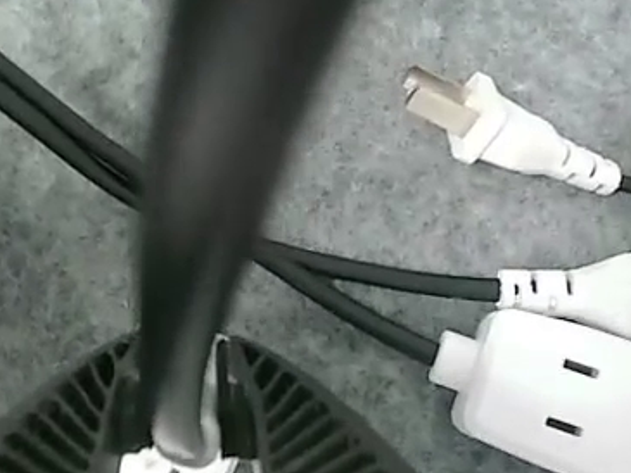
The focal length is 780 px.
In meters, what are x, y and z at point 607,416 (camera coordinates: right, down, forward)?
(0.057, 0.036, 0.166)

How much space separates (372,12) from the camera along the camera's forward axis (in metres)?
0.19

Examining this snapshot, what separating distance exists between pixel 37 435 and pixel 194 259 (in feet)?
0.10

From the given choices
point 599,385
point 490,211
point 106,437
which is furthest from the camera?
point 490,211

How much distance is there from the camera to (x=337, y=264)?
18.0 centimetres

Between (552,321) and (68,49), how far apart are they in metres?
0.13

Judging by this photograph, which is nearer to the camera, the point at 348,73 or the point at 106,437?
the point at 106,437

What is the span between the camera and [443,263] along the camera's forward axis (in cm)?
18.5

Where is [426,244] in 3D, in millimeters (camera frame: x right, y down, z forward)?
(25, 2, 185)

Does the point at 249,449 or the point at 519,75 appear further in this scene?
the point at 519,75

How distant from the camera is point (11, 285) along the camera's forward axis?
0.17m

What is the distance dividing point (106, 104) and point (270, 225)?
49mm

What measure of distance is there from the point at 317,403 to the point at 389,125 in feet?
0.30

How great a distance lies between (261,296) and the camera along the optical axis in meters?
0.18

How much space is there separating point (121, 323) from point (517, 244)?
92mm

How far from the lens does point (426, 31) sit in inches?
7.58

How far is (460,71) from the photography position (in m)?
0.19

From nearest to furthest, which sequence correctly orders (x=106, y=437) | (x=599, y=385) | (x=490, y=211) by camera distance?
(x=106, y=437), (x=599, y=385), (x=490, y=211)

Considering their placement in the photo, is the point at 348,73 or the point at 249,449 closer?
the point at 249,449

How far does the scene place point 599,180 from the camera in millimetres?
186

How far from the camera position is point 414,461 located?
177mm

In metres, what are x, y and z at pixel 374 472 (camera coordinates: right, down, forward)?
(0.007, 0.029, 0.098)

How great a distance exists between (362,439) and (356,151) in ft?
0.31
